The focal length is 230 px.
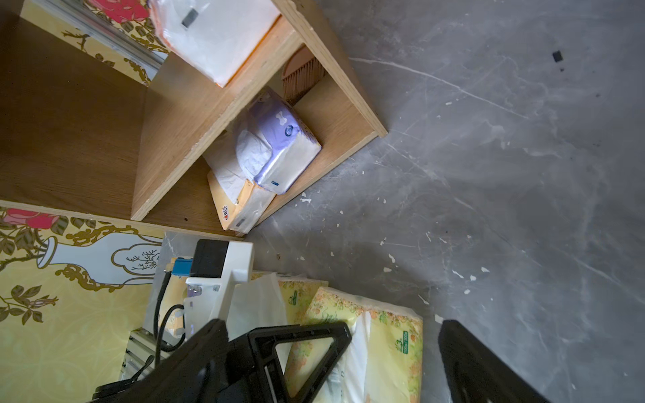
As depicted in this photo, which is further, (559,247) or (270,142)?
(270,142)

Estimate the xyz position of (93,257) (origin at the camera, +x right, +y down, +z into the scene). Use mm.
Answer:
(-583, 127, 558)

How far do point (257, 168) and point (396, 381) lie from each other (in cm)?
26.4

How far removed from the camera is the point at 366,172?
313mm

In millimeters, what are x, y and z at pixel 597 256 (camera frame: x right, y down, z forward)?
(212, 40, 179)

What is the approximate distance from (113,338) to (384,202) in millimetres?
762

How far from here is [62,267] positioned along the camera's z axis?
1.706ft

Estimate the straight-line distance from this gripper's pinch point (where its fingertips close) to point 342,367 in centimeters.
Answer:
13.0

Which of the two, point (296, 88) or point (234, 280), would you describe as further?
point (296, 88)

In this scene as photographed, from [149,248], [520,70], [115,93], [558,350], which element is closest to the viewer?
[558,350]

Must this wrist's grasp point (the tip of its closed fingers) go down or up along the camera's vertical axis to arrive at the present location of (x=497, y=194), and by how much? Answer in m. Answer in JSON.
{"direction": "up", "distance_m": 0.058}

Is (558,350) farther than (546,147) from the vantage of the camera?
No

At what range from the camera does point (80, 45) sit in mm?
573

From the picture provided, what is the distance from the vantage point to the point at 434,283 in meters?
0.24

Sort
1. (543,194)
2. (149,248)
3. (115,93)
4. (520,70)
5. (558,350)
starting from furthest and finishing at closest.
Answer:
(149,248) > (115,93) > (520,70) > (543,194) > (558,350)

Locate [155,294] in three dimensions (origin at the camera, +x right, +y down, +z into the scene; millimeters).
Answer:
(-446, 218, 578)

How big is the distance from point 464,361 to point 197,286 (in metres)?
0.19

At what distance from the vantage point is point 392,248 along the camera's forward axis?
269 mm

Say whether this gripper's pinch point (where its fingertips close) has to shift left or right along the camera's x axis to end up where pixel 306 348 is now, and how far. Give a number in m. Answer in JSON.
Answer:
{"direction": "left", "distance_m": 0.021}

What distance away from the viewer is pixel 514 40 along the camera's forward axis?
0.25m

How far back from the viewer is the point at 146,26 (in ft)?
1.97

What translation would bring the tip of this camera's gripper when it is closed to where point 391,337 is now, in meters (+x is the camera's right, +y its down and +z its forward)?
(0.052, 0.055, 0.096)

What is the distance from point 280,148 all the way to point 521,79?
281 mm

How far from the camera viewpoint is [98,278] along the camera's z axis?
0.56 m

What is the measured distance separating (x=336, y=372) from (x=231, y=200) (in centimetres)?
25.8

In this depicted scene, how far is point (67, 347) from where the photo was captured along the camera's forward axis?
0.52 metres

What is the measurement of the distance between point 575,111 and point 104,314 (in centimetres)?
93.8
